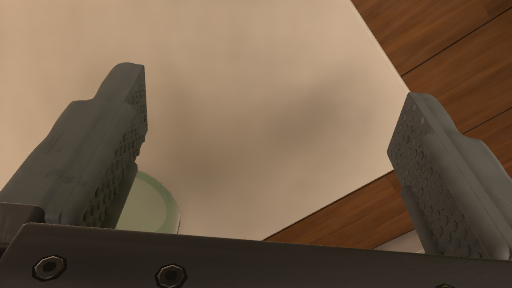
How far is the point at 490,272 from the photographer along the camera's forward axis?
0.07 meters

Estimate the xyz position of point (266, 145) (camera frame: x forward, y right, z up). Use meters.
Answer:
(0.227, 0.006, -0.001)

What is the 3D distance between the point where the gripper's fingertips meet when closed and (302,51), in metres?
0.06

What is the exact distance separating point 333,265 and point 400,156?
93mm

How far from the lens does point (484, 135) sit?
1.19 m

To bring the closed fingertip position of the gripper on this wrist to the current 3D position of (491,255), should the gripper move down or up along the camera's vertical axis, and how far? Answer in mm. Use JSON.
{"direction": "down", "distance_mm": 37}

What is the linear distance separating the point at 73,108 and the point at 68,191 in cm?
3.4

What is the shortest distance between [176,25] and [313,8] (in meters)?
0.06

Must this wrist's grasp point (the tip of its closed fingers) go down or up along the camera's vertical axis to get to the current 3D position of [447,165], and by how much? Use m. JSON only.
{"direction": "down", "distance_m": 0.018}

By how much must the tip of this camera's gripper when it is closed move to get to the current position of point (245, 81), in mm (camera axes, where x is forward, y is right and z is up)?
(52, -12, 19)

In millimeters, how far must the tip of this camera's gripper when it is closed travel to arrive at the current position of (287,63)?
54

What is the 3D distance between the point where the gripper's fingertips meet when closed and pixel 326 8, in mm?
63

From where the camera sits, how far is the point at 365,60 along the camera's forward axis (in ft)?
0.65

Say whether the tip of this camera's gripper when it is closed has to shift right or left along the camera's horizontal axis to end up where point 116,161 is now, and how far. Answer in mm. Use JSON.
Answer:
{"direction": "left", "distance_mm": 48}

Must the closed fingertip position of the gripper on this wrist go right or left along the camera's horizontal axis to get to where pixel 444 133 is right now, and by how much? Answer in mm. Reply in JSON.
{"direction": "right", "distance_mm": 52}

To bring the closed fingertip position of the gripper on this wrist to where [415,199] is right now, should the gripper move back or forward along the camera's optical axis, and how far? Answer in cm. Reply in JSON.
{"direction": "back", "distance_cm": 2.1}

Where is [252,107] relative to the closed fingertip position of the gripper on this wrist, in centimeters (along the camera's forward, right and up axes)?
(6.0, -0.9, 0.7)

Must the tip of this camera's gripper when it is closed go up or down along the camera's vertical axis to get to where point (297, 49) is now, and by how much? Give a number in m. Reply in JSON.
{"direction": "up", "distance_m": 0.033}

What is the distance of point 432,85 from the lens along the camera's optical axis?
3.589ft

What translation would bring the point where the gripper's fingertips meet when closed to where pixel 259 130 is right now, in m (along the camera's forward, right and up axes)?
(0.069, -0.005, -0.005)
